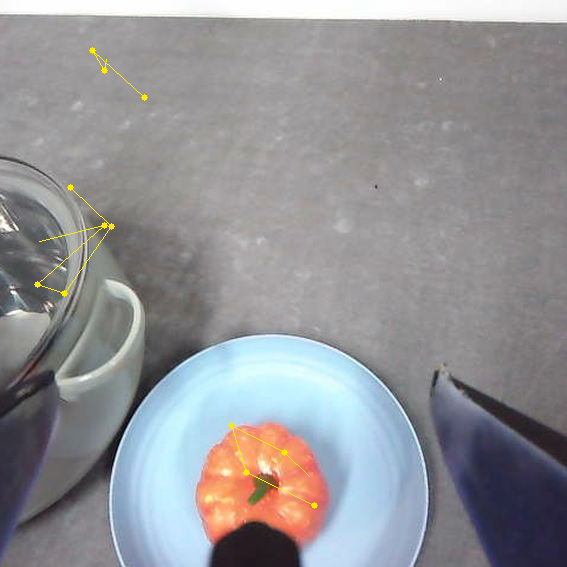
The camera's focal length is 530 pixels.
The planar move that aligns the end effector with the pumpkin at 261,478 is 0.3 inches right and 5.5 inches down.
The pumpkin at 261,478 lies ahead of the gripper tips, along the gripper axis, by 4.9 inches.
